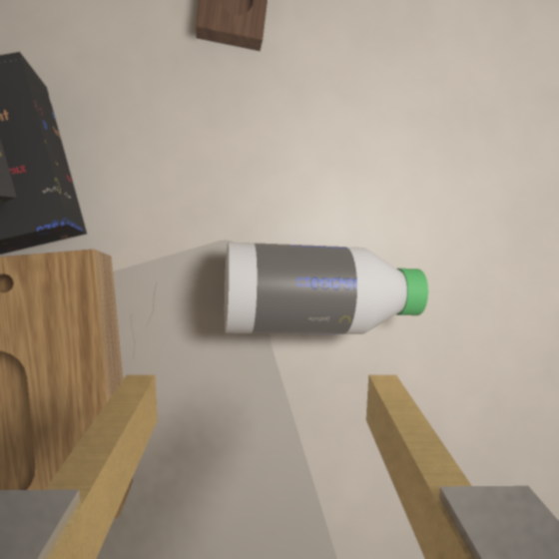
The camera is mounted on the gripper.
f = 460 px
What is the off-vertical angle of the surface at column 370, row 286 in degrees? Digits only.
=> 86
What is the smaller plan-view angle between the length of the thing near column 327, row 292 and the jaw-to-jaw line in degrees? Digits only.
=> 1
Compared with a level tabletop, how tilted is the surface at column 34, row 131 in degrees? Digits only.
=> 0
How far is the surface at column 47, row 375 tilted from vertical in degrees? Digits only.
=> 90
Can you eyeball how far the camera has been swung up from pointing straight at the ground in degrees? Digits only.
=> 9
